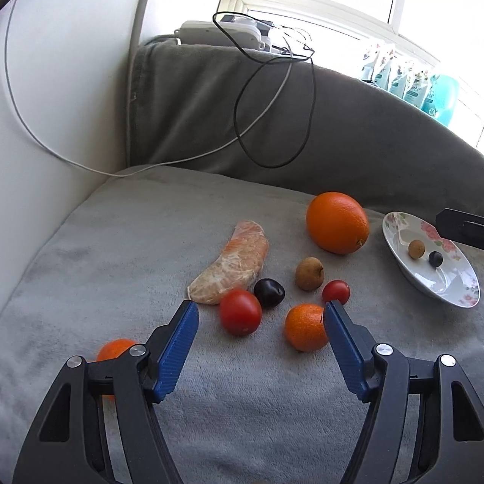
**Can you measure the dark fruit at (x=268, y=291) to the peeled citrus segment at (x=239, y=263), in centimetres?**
Roughly 3.2 centimetres.

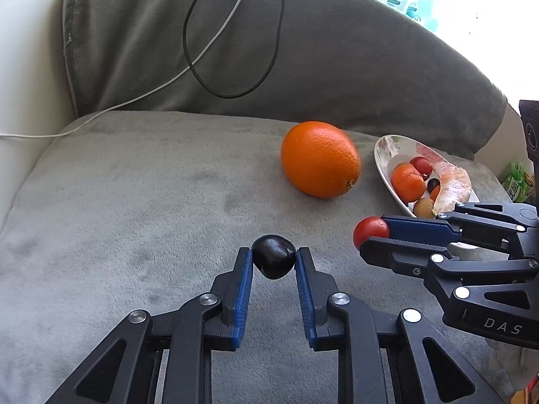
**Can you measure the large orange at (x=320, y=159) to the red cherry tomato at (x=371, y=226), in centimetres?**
Roughly 6.5 centimetres.

